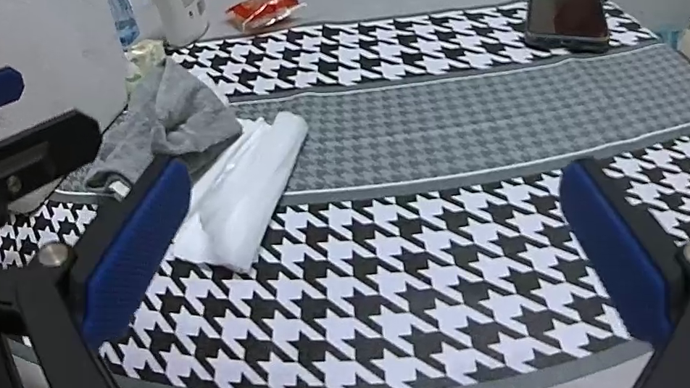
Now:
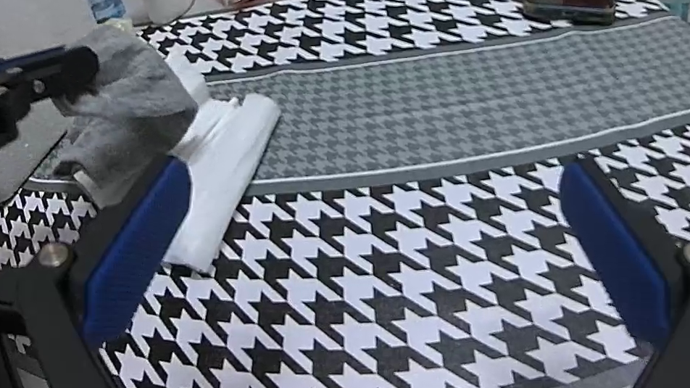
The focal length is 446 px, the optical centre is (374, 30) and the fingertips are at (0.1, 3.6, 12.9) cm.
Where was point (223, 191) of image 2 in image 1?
[258, 201]
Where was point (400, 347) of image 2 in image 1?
[433, 333]
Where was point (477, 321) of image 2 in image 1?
[499, 308]
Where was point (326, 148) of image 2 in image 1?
[352, 162]
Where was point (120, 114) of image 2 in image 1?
[163, 130]
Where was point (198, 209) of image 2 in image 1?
[236, 217]
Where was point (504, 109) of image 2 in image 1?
[512, 127]
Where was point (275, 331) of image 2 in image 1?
[317, 324]
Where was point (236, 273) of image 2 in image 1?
[276, 274]
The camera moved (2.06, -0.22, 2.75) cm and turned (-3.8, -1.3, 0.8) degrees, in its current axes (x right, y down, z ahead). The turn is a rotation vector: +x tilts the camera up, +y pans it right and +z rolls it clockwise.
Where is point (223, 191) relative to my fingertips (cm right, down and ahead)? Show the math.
In image 1: (258, 201)
Lens distortion: too large to triangulate
Estimated depth ~ 20.8 cm
Right of the camera ~ -7.7 cm
Down from the camera ~ 8.2 cm
From the fingertips = (right, down, depth) - fingertips = (-7.7, 8.2, 20.8) - (0.1, 3.6, 12.9) = (-7.8, 4.6, 7.9) cm
Between the fingers? no
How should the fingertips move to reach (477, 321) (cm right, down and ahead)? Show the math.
In image 1: (499, 308)
Lens distortion: significant, but it mostly cancels in the depth
Without the rotation = (499, 308) rotated by (3.8, 1.3, -0.8) degrees = (509, 268)
Disparity in y = 268 - 321 = -53 px
Pixels from centre = 268 - 30 = 238 px
Depth = (focal length * move down - pixels from centre * move ahead) / disparity = (446 * (-0.22) - 238 * 2.75) / (-53) = (-98.12 - 654.5) / (-53) = -752.62 / (-53) = 14.2 cm
Right of the camera ~ 4.0 cm
Down from the camera ~ 11.2 cm
From the fingertips = (right, down, depth) - fingertips = (4.0, 11.2, 14.2) - (0.1, 3.6, 12.9) = (3.9, 7.6, 1.3) cm
Between the fingers? no
